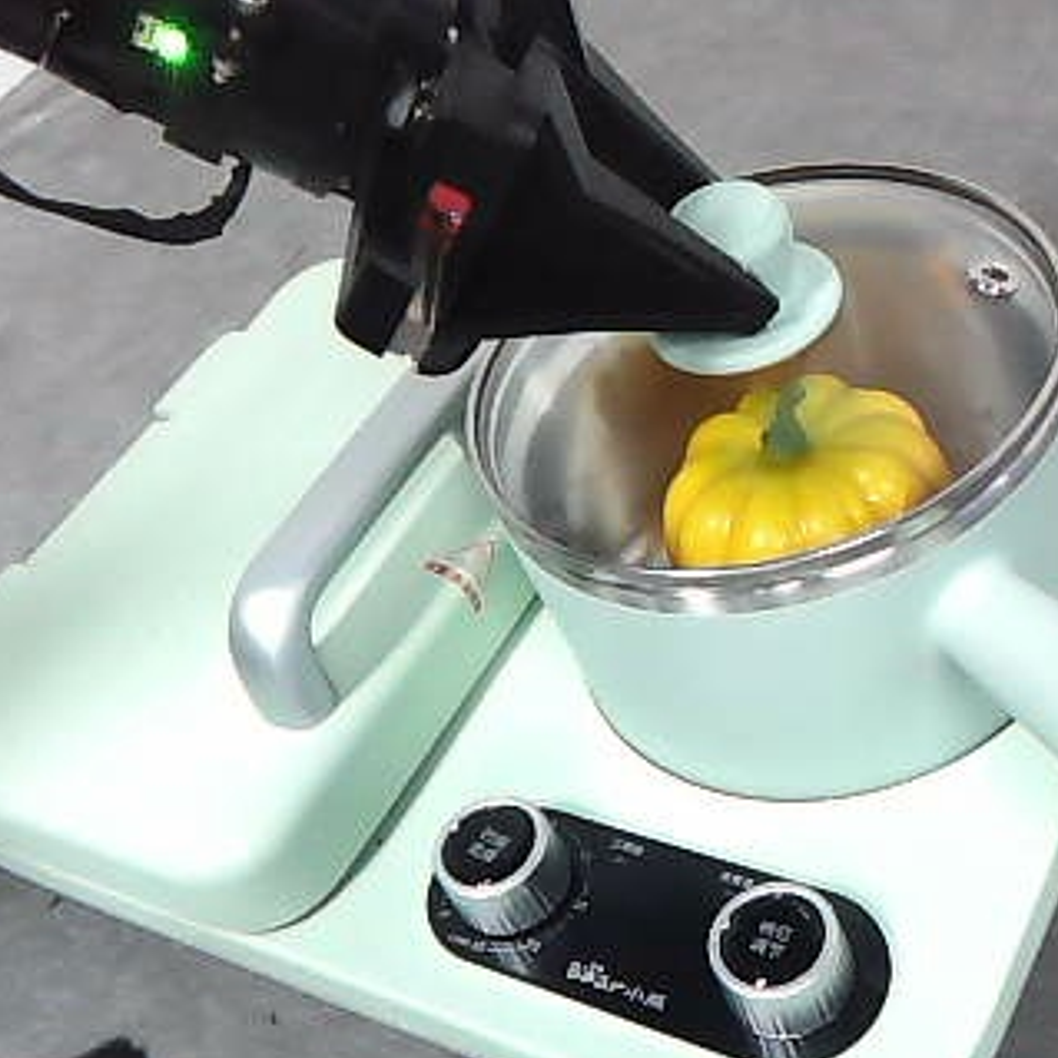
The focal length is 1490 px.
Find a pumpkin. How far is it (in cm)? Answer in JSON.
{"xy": [810, 465], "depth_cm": 39.2}
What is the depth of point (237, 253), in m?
0.767
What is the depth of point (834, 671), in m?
0.361
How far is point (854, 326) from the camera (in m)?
0.407
